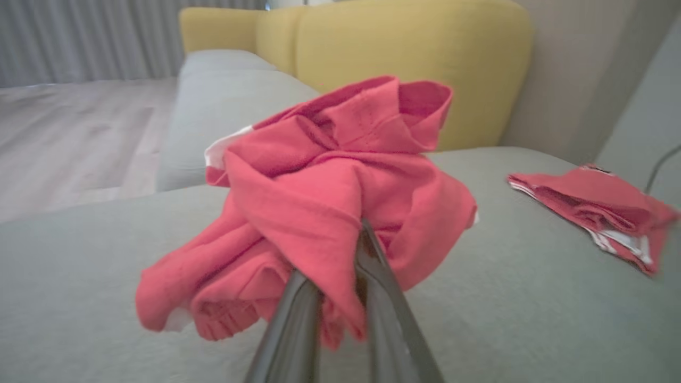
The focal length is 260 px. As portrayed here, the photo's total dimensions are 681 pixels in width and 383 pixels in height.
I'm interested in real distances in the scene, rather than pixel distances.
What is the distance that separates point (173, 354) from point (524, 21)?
0.879 metres

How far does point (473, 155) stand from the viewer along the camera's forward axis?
1.773 ft

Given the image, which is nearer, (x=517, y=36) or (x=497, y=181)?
(x=497, y=181)

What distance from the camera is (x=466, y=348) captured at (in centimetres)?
19.8

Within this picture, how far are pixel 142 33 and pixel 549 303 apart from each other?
3922 millimetres

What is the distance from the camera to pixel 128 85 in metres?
2.520

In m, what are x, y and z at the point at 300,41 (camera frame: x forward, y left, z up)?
(1.337, 0.208, 0.849)

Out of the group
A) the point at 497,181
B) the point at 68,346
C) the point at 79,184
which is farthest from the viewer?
the point at 79,184

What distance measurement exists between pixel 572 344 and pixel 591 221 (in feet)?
0.649

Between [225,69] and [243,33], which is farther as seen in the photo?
[243,33]

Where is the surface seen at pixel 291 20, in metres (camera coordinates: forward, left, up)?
(1.440, 0.276, 1.037)

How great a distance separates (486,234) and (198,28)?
2.870 m

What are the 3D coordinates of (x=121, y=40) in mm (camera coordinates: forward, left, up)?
(2640, 2352, 1756)

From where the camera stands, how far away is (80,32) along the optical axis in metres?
2.466

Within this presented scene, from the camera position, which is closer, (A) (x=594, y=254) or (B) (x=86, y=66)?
(A) (x=594, y=254)

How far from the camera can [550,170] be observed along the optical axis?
1.613 ft

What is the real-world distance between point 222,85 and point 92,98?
207.9cm

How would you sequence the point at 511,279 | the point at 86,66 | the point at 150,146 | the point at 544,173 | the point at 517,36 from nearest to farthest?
1. the point at 511,279
2. the point at 544,173
3. the point at 517,36
4. the point at 150,146
5. the point at 86,66

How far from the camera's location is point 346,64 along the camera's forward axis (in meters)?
0.942

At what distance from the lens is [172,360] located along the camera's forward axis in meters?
0.177

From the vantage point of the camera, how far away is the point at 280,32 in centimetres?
158.4

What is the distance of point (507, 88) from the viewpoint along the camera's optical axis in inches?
25.72

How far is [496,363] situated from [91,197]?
132.1cm
